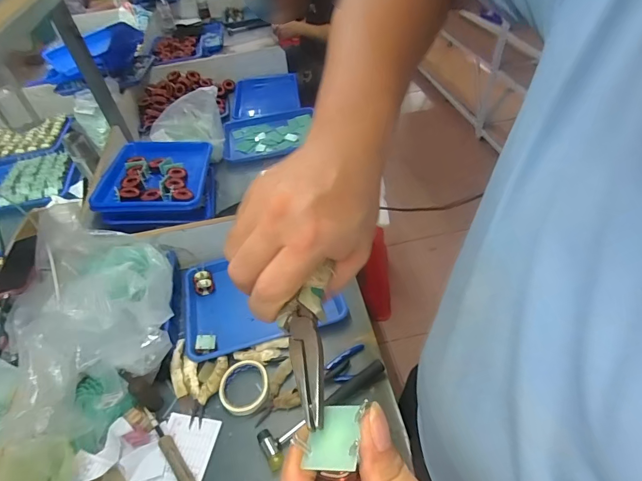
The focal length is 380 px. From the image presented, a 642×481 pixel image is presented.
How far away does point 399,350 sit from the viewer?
156.3 centimetres

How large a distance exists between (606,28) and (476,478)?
326mm

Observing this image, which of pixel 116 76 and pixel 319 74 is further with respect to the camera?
pixel 319 74

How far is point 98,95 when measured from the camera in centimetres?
119.4

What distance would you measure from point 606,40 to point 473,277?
16.8 cm

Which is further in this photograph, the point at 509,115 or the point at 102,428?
the point at 509,115

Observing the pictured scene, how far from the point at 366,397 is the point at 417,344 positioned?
95.4 centimetres

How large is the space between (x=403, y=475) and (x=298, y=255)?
129 millimetres

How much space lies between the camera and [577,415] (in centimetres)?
21.8

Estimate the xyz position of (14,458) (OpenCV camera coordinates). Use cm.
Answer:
(-42.4, 30.2, 52.7)

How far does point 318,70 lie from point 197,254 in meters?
1.477

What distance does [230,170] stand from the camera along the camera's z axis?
4.058 ft

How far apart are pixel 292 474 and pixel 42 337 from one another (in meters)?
0.518

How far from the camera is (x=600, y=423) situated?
0.668 ft

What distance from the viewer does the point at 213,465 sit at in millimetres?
635

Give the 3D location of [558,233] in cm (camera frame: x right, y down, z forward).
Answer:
(14.1, -0.4, 22.7)

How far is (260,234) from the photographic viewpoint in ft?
0.795

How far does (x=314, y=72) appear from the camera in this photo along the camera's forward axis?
2.022m

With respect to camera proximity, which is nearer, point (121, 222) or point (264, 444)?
point (264, 444)

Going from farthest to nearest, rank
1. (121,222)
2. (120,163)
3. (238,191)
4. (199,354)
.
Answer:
1. (238,191)
2. (120,163)
3. (121,222)
4. (199,354)

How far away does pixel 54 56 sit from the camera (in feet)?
4.555

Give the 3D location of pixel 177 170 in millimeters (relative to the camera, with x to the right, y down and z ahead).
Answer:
(-378, -184, 1007)

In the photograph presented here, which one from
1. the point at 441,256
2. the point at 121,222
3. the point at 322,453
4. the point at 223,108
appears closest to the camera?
the point at 322,453
